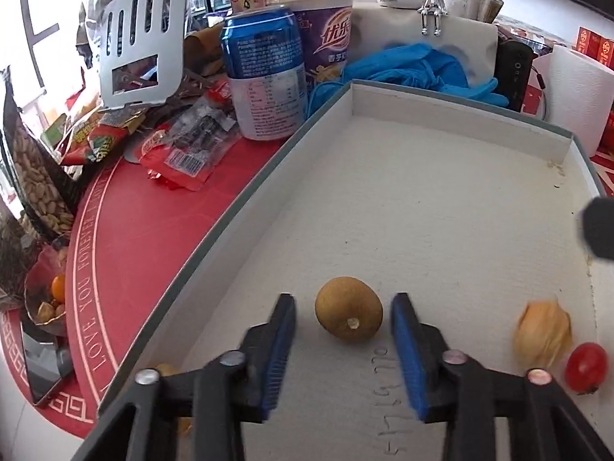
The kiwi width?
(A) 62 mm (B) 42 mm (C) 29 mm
(C)
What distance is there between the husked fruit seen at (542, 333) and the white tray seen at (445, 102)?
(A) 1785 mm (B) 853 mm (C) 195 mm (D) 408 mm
(C)
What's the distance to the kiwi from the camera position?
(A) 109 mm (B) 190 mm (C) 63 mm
(A)
